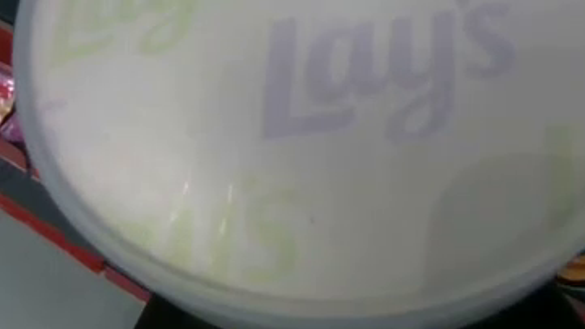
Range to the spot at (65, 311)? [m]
approximately 1.271 m
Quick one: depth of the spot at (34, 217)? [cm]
approximately 132.4 cm
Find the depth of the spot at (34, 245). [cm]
approximately 136.3 cm
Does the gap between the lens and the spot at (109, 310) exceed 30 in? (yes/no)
yes
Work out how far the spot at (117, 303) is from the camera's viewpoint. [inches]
approximately 49.6 in
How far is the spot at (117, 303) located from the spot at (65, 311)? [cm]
approximately 12.7 cm
